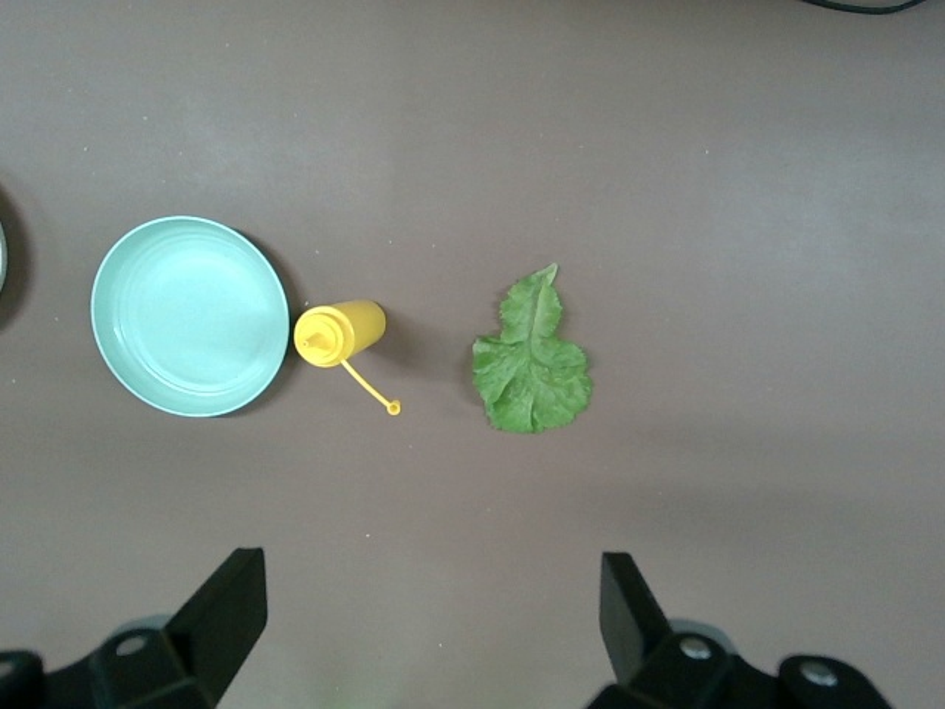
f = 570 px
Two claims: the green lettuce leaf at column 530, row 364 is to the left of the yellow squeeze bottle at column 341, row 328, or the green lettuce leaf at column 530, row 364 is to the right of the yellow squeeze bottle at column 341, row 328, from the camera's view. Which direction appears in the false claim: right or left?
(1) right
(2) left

(2) left

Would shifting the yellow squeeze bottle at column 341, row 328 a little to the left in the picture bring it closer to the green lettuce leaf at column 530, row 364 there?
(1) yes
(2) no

(2) no

